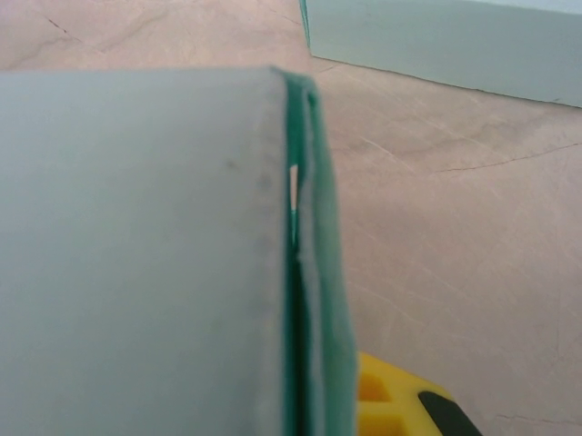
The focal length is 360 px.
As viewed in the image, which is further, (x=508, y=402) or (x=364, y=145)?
(x=364, y=145)

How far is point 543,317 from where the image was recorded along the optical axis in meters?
0.124

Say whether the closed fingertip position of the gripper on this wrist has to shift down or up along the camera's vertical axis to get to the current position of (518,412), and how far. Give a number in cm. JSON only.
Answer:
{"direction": "down", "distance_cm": 2.9}

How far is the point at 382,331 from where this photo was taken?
130 mm

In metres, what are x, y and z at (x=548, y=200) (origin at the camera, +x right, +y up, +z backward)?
(0.101, 0.007, -0.137)

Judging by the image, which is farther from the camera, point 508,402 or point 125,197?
point 125,197

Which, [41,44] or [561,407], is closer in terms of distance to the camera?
[561,407]

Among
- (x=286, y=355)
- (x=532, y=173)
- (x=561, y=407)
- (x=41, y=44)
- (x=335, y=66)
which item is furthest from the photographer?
(x=41, y=44)

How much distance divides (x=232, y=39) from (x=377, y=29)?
0.254 ft

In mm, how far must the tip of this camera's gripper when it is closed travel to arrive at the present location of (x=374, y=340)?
48

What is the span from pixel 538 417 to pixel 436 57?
13.7 cm

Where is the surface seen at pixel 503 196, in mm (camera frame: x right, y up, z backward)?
(85, 9, -139)

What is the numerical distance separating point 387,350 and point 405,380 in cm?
6.5

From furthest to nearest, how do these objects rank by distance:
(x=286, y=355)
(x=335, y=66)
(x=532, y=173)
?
(x=335, y=66) → (x=532, y=173) → (x=286, y=355)

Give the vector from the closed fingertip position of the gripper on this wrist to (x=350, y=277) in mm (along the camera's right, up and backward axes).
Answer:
(23, 13, -45)

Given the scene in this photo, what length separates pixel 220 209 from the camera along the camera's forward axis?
0.451 ft

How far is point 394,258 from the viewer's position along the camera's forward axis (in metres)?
0.138

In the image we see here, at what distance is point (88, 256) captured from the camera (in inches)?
5.12

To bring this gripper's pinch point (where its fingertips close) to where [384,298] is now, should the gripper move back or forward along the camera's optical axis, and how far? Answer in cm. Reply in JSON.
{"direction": "forward", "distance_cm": 4.1}

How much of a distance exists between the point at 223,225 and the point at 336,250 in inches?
1.76

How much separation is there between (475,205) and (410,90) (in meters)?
0.059

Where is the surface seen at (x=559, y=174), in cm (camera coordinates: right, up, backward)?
(10.7, 1.7, -13.9)

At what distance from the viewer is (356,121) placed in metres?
0.159

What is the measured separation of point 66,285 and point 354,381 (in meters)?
0.106

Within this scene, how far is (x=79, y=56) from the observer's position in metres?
0.195

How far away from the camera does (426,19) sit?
134mm

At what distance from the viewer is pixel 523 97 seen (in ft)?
0.492
